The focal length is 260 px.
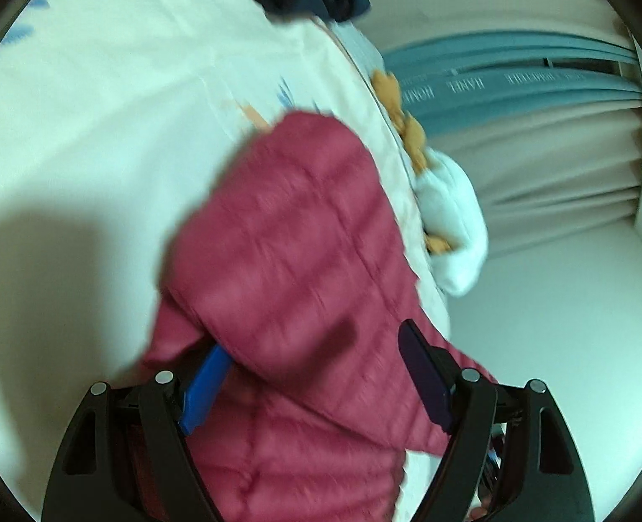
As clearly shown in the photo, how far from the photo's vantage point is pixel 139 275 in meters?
0.09

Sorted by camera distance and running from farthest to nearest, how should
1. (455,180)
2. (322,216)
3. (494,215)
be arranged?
(494,215), (455,180), (322,216)

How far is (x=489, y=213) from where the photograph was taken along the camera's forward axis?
122.1 cm

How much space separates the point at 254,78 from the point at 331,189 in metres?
0.16

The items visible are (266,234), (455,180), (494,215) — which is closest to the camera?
(266,234)

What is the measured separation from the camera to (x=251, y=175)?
0.407 feet

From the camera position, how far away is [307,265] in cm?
12.7

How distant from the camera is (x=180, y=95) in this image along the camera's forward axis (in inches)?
4.78

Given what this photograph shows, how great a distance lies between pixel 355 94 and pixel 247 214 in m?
0.39

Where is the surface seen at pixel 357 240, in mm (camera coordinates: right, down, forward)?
(23, -12, 157)

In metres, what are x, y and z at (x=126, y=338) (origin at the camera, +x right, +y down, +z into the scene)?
(-0.081, 0.033, 0.081)

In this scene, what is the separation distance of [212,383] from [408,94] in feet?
4.16

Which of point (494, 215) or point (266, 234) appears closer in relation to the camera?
point (266, 234)

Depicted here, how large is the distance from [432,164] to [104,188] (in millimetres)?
757

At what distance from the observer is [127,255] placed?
0.293ft

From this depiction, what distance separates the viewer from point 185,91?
0.12 m

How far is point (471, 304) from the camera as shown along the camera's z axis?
129.3 centimetres

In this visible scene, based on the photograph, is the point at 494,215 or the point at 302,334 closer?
the point at 302,334

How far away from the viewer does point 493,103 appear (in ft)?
2.66

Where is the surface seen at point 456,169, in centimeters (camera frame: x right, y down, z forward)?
(40.5, -27.0, 65.5)

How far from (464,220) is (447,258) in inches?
5.10

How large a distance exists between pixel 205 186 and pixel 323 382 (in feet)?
0.42

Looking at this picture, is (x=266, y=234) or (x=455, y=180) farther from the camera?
(x=455, y=180)
